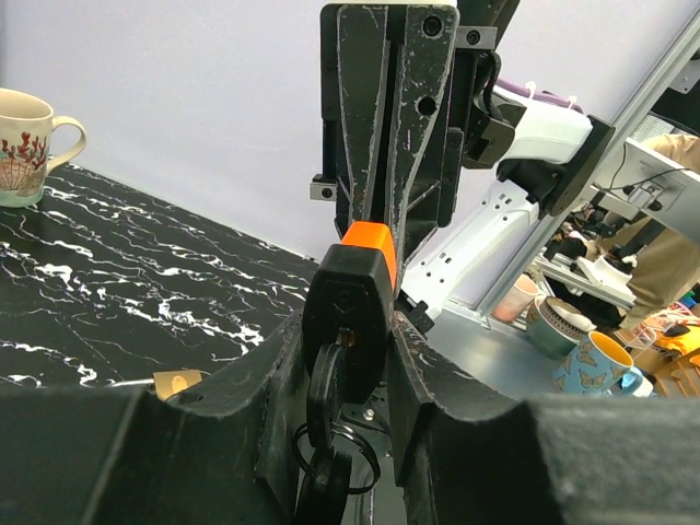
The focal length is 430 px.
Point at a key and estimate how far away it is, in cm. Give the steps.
Position in the image: (324, 398)
Endpoints: (323, 448), (328, 343)
Size in the image = √((328 - 323)² + (448 - 343)²) = 105 px
Actual size ≈ 2.7 cm
Depth = focal length · actual size / size in the image = 430 · 2.7 / 105 = 11.1 cm
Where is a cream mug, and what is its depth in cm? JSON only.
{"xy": [27, 120], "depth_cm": 53.6}
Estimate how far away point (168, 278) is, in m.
0.613
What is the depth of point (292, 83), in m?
0.718
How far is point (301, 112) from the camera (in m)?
0.739
